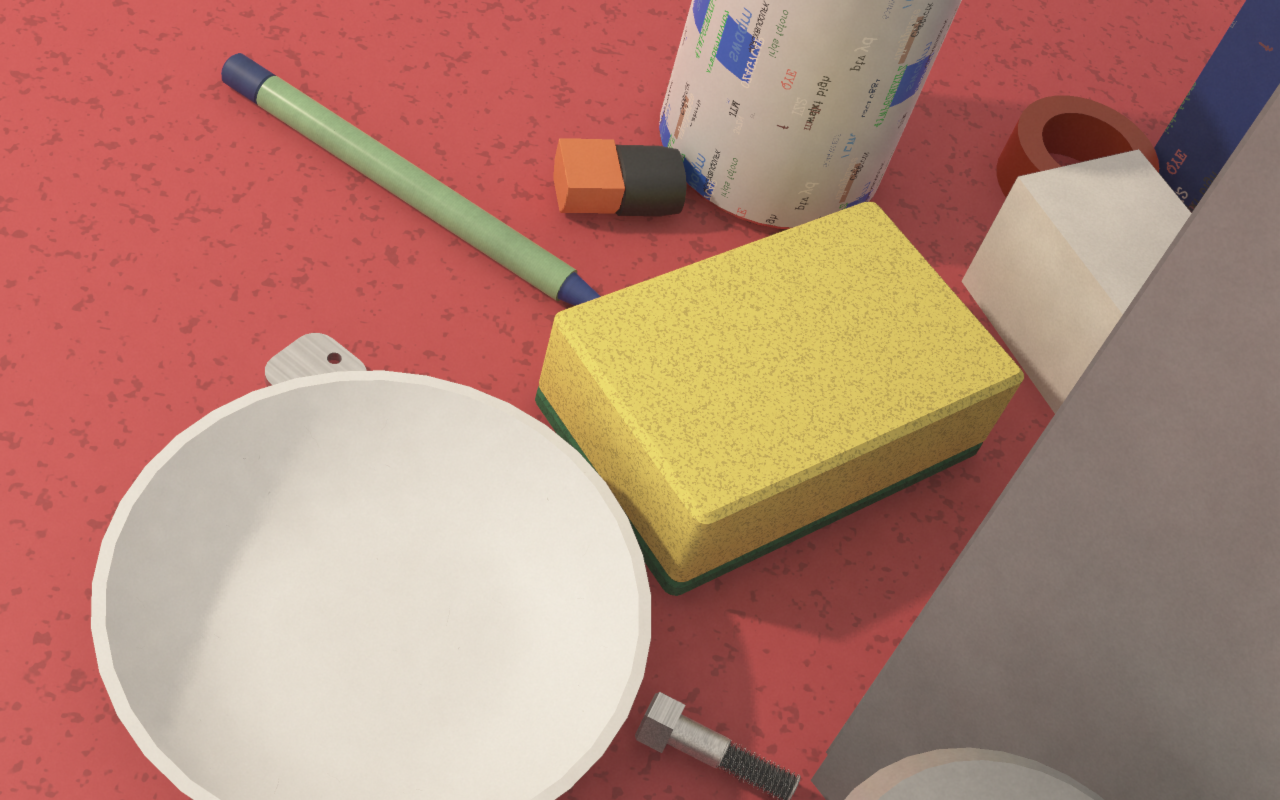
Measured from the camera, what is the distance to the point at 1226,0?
623 mm

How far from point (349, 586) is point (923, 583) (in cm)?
15.2

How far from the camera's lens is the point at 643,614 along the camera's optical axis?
0.374m

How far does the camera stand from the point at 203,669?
0.367 m

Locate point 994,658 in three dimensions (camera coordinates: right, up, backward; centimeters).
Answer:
(6.9, -5.0, -31.0)

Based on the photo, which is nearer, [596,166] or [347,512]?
[347,512]

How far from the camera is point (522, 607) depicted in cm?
39.4

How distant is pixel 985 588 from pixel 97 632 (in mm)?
188

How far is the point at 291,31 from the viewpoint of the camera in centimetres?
50.9

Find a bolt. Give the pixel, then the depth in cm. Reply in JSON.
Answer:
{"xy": [710, 747], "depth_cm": 37.7}

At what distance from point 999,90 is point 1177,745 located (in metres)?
0.331

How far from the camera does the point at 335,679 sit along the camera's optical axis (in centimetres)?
37.4

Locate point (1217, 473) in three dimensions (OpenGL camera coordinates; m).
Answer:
(0.089, -0.011, -0.247)

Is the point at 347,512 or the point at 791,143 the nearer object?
the point at 347,512

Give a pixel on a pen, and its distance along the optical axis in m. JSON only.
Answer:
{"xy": [407, 181], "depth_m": 0.467}

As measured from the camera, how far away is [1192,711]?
27.2 centimetres

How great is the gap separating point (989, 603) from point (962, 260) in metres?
0.221

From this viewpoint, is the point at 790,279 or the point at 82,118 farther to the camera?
the point at 82,118

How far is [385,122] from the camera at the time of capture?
493mm
